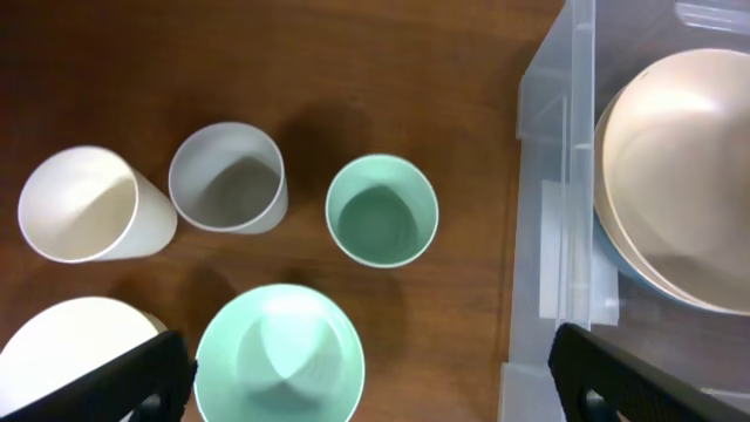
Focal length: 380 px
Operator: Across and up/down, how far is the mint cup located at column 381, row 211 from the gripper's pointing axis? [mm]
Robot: The in-plane displacement from the gripper axis to the mint cup located at column 381, row 211 amounts to 4 mm to the right and 77 mm down.
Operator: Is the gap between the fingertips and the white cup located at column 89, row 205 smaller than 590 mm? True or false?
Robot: true
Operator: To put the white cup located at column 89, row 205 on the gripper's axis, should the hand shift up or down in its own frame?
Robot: In the gripper's frame, the vertical direction toward the white cup located at column 89, row 205 is down.
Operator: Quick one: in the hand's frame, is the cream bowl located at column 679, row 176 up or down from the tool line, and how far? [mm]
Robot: The up/down offset of the cream bowl located at column 679, row 176 from the tool axis, in the gripper's frame, is 47 mm down.
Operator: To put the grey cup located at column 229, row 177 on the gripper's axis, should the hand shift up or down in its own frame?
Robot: To aim directly at the grey cup located at column 229, row 177, the end effector must shift, in its own frame, down.
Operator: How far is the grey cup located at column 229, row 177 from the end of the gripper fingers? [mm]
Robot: Looks like 267 mm.
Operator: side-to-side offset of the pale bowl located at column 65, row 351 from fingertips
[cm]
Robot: For the pale bowl located at column 65, row 351: 23.9 cm to the left.
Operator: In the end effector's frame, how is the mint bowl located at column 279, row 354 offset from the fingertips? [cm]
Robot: The TCP reaches the mint bowl located at column 279, row 354 after a tool-frame translation of 8.0 cm to the left, 17.1 cm down and 15.8 cm forward.
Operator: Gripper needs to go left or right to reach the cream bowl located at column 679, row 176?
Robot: Right, as far as I can tell.
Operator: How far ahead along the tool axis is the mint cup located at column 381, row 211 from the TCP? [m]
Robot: Roughly 0.234 m.
